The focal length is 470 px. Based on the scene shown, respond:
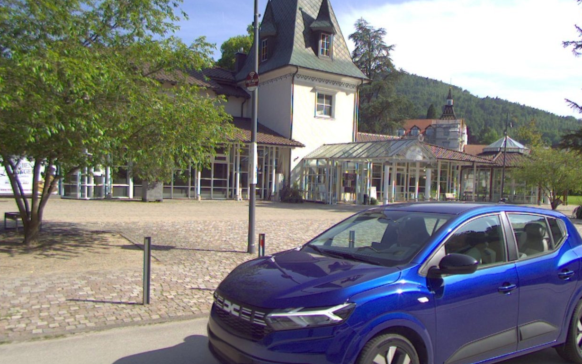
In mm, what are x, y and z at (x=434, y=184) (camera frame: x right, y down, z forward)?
(11040, 166, 36396)

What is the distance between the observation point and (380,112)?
5571 centimetres

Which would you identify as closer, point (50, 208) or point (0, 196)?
point (50, 208)

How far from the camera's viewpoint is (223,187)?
32.8 m

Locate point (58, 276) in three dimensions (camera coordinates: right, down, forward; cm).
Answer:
(-357, 138, 699)

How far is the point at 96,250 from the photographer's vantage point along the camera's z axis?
906cm

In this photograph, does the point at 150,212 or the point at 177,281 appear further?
the point at 150,212

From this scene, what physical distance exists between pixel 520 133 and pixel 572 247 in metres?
57.8

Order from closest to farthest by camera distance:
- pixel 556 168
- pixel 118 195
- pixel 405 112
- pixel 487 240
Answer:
pixel 487 240 → pixel 118 195 → pixel 556 168 → pixel 405 112

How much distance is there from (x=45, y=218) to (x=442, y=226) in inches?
468

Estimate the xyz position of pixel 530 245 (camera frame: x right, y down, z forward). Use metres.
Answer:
(2.15, 0.55, 4.25)

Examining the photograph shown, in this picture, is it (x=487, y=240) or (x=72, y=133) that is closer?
(x=487, y=240)

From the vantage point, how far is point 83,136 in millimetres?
9124

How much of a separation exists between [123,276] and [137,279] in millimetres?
1365

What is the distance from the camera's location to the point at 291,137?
2908cm

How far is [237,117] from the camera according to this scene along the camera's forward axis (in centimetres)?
3148

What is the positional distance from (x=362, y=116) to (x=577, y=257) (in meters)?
51.3

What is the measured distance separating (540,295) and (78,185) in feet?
83.4

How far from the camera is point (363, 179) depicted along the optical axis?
29144 mm

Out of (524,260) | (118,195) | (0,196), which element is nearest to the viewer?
(524,260)

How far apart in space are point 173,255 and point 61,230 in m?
3.99

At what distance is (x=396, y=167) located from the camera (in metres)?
35.7

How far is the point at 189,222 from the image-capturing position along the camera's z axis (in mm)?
13884
